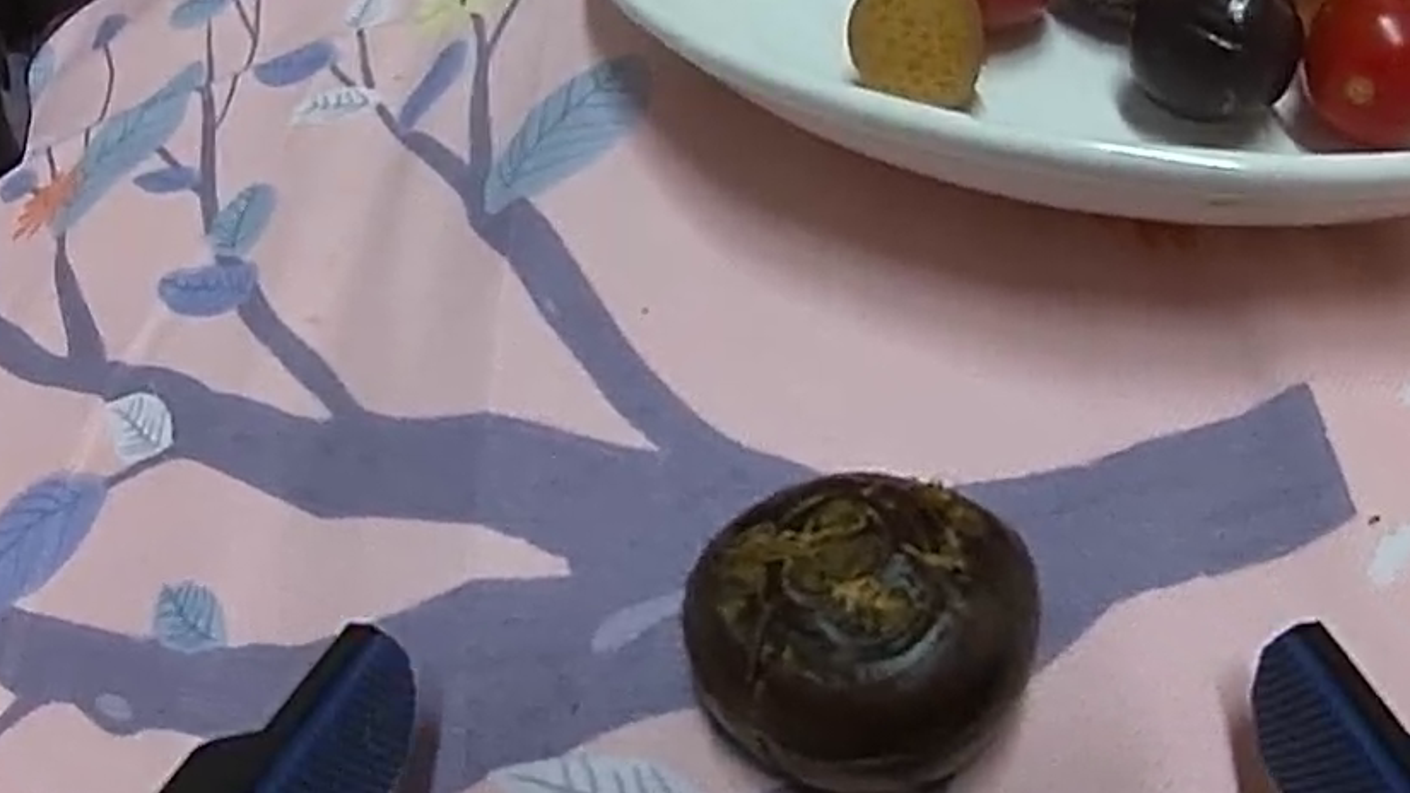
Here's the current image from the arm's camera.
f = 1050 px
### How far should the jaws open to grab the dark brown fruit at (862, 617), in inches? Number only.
1.5

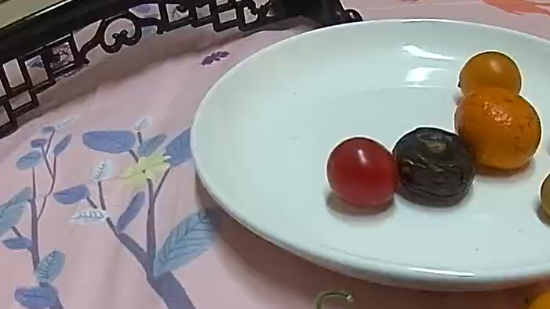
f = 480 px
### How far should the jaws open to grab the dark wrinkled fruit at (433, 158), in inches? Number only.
1.4

